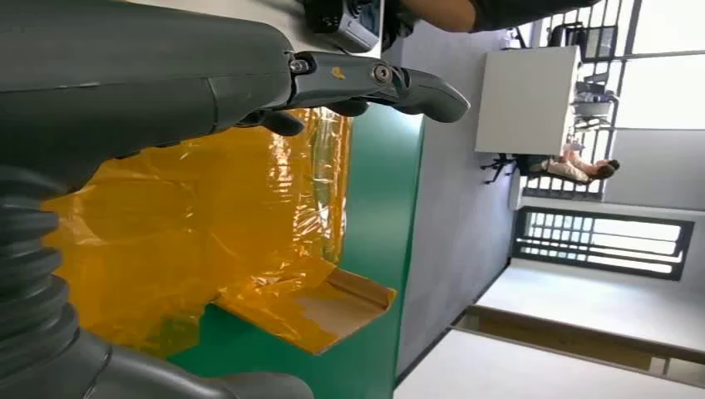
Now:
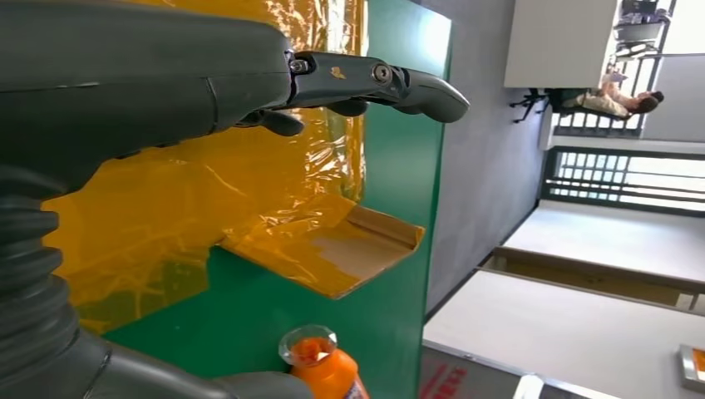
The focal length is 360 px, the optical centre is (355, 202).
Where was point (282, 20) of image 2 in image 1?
hidden
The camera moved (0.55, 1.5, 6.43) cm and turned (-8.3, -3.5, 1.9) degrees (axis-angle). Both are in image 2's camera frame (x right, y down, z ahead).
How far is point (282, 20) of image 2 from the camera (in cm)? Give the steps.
Match in image 1: hidden, so can't triangulate
Estimated depth ≈ 37.3 cm
